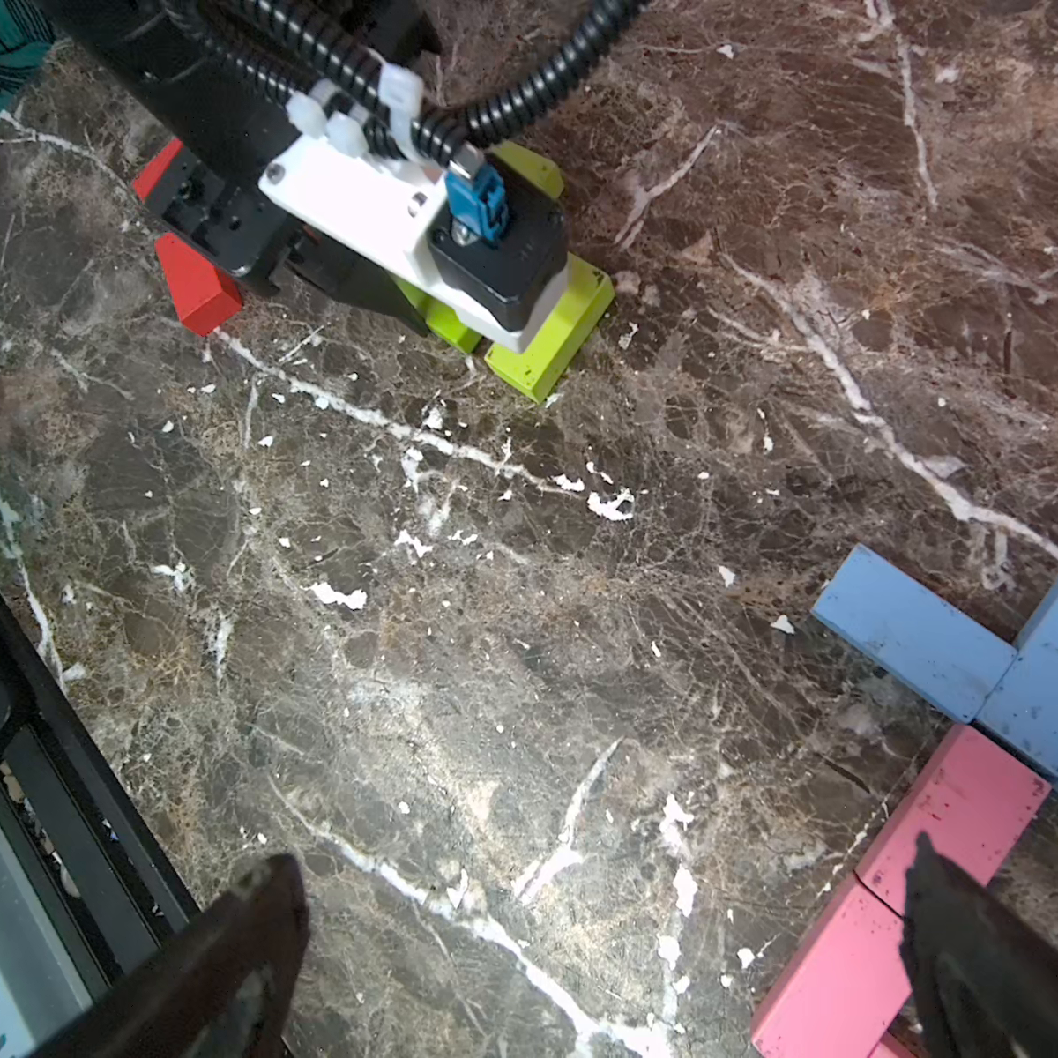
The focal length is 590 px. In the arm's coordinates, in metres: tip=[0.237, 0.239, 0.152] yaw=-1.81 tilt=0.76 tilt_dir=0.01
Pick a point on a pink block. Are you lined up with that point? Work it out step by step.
Pink block: at (951, 808)
Going straight down, the gripper lands at: (688, 789)
Offset right in the picture ~ 0.088 m
Offset up in the picture ~ -0.001 m
Picture right, in the arm's axes = (cos(yaw), sin(yaw)) = (cos(-1.81), sin(-1.81)) = (-0.237, -0.972)
Picture up, in the arm's axes = (-sin(yaw), cos(yaw)) = (0.972, -0.237)
Move = offset right * picture right + offset up * picture up = 0.088 * (-0.237, -0.972) + (-0.001) * (0.972, -0.237) = (-0.022, -0.085) m
New position = tip + move = (0.237, 0.239) + (-0.022, -0.085) = (0.215, 0.154) m
Distance to move = sqrt((-0.022)**2 + (-0.085)**2) = 0.088 m
Lined up (within 0.02 m)? 0.088 >= 0.02, so no
